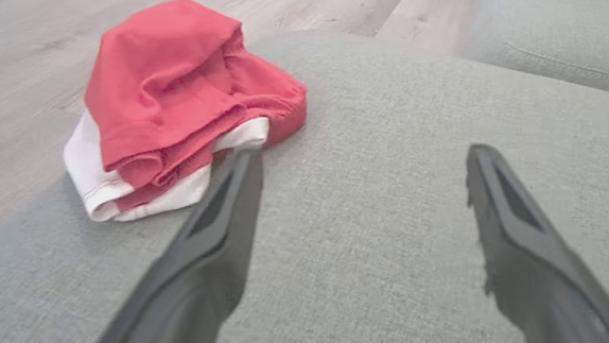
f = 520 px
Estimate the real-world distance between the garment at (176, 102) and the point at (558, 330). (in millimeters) 290 millimeters.
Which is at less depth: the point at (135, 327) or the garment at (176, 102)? The point at (135, 327).
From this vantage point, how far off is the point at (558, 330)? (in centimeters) 6.6 centimeters.
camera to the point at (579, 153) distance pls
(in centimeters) 36.2 centimeters.
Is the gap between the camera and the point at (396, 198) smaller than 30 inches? Yes.
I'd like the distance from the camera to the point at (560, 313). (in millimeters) 67 millimeters.
